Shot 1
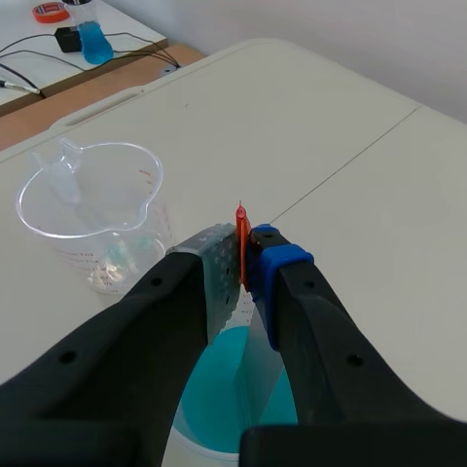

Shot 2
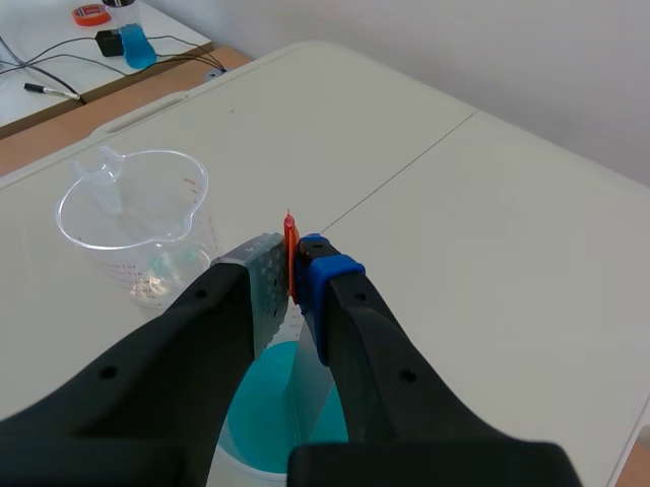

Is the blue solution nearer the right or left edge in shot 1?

Left

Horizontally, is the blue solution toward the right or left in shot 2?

Left

